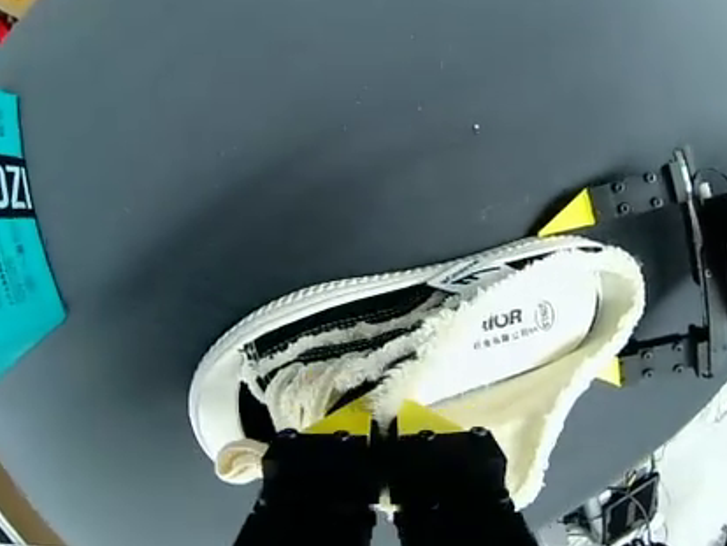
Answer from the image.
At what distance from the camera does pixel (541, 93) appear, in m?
0.189 meters
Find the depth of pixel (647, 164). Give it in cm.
19.0 centimeters
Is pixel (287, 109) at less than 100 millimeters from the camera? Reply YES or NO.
NO
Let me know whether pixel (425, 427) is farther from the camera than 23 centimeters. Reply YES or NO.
NO
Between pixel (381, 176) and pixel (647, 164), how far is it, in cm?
18.3 centimeters
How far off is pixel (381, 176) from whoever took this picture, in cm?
20.1 centimeters
